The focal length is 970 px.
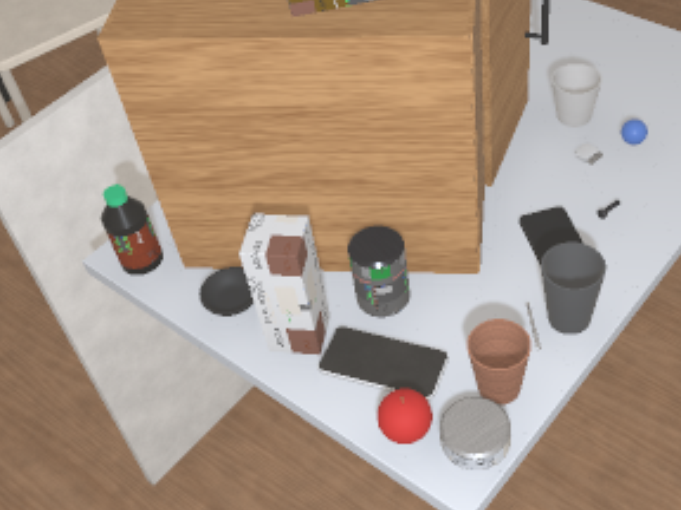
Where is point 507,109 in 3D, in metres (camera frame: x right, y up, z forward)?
(0.249, 0.218, 1.433)

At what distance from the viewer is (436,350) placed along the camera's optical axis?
4.109 feet

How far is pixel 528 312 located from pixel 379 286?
0.204m

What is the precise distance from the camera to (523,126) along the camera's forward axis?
1.530m

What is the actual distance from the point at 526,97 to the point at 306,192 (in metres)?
0.477

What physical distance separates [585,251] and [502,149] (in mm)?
297

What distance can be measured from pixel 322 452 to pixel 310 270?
1.067 meters

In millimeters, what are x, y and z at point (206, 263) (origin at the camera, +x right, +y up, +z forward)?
(-191, -11, 1403)

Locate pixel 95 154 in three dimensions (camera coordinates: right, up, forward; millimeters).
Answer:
(-405, 168, 1632)

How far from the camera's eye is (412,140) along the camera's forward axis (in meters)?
1.169

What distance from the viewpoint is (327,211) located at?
1285 mm

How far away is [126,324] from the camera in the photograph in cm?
187.8

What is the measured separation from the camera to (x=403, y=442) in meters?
1.150

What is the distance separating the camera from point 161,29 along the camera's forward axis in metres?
1.122

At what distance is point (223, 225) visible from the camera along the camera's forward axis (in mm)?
1336

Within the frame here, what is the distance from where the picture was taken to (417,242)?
1.306 metres
